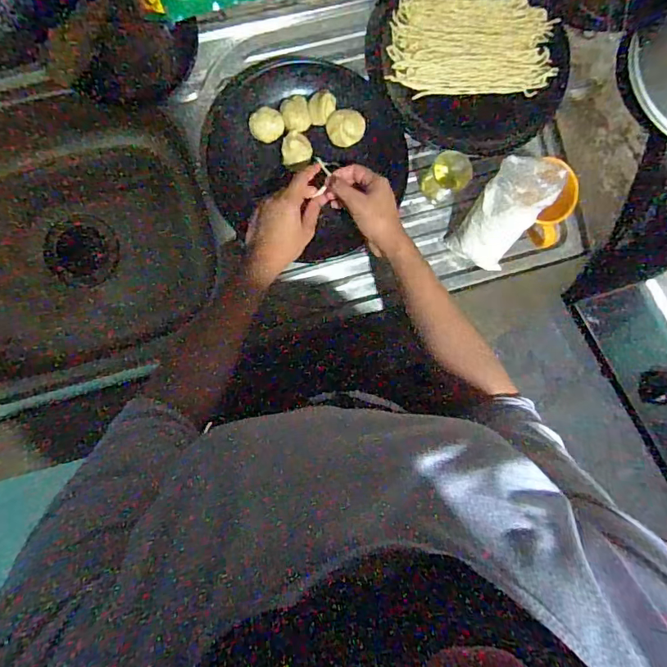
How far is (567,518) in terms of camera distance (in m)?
0.267

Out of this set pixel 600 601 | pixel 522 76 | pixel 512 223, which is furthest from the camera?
pixel 522 76

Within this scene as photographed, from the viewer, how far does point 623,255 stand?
647 mm

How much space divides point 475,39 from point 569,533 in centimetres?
63.6

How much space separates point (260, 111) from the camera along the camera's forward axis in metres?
0.601

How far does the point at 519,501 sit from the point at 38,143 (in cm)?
71.6

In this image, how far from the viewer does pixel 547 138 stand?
67.1 centimetres

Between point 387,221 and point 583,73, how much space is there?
0.372 metres

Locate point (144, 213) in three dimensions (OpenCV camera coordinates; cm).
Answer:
(-26.8, -17.0, 67.6)

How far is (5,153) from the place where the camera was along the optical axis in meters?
0.638

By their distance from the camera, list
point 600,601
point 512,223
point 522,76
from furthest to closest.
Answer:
point 522,76 → point 512,223 → point 600,601

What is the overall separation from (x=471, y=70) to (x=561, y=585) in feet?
2.092

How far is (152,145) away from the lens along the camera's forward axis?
0.641 m

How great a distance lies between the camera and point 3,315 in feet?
2.202

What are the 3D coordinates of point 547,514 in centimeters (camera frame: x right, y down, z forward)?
(11.8, 10.0, 26.3)

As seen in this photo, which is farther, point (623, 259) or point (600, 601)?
point (623, 259)

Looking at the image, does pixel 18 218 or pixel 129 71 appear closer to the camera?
pixel 129 71

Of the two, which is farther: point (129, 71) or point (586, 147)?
point (586, 147)

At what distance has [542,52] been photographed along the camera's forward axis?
0.642 meters

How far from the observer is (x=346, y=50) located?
643 millimetres

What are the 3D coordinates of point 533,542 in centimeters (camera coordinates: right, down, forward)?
(10.4, 10.9, 24.8)

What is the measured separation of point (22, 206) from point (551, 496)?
729mm

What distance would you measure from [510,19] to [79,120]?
1.928ft
